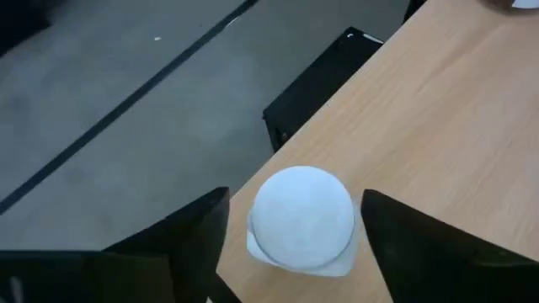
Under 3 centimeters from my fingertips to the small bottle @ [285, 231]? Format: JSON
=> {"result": true}
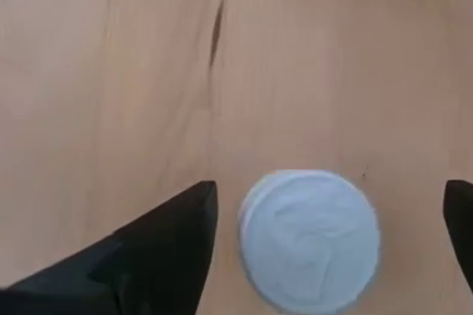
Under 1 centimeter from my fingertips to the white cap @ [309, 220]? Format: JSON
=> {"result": false}
